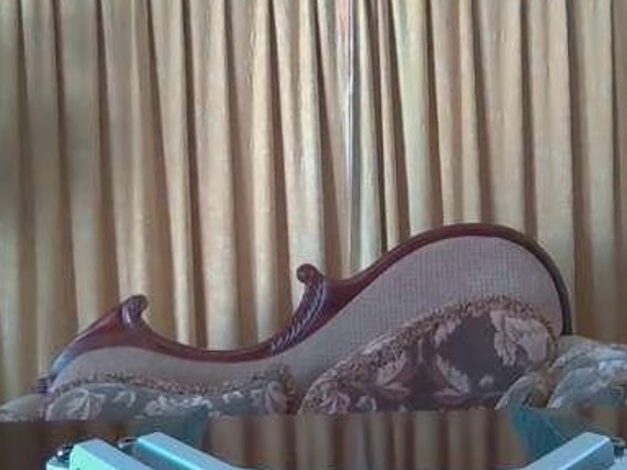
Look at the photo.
depth of the surface at (30, 405): 1.88 meters
depth of the surface at (113, 40): 2.62 meters
depth of the surface at (542, 397): 1.33 meters
depth of the surface at (45, 326): 2.65 meters
